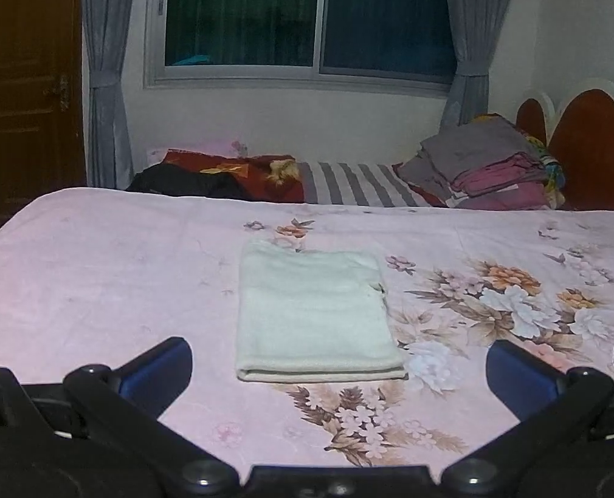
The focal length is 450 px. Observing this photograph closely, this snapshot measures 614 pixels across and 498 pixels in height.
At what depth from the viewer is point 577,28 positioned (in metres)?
1.718

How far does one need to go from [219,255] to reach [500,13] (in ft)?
7.059

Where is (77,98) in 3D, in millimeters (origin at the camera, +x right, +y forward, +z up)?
(-1215, 2052, 771)

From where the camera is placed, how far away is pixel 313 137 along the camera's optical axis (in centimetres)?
229.8

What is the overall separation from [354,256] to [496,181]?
1.299 meters

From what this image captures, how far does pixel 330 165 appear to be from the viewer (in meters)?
2.266

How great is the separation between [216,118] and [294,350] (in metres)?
1.955

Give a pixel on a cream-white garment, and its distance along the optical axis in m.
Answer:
(316, 312), 0.529 m

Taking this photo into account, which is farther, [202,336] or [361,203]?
[361,203]

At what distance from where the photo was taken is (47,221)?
74.3 centimetres

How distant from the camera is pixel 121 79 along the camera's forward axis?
2.023 metres

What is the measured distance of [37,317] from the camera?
19.46 inches

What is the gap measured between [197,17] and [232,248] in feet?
5.954

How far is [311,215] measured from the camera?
0.883 metres

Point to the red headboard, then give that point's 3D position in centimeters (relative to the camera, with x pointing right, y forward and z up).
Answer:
[596, 145], at (121.8, 159.5, 43.6)

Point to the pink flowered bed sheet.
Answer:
(79,285)

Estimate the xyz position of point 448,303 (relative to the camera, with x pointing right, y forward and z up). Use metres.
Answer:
(0.200, 0.620, -0.079)

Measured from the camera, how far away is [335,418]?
1.342 feet

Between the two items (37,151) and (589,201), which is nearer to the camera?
(589,201)

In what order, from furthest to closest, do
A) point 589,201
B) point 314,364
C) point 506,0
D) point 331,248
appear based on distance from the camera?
point 506,0 → point 589,201 → point 331,248 → point 314,364
